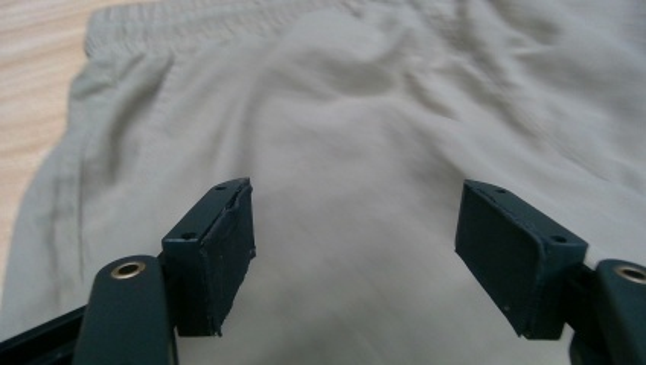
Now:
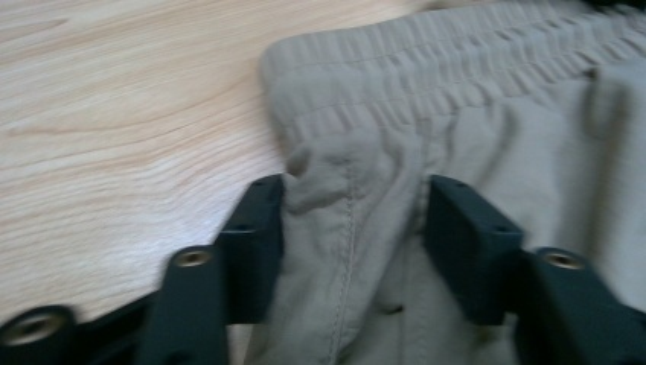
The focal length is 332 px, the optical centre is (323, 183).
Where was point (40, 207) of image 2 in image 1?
out of view
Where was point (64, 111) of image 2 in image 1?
out of view
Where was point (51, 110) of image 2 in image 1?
out of view
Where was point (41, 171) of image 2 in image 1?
out of view
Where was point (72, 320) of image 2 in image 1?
on the gripper
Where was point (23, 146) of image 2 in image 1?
out of view
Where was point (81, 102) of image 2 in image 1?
out of view
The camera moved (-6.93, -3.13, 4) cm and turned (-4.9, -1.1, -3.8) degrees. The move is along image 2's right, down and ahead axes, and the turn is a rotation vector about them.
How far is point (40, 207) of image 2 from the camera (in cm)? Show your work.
Same point in image 1: out of view, so can't triangulate
Depth ≈ 11.2 cm
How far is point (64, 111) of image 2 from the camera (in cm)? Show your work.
Same point in image 1: out of view, so can't triangulate
Depth ≈ 13.0 cm
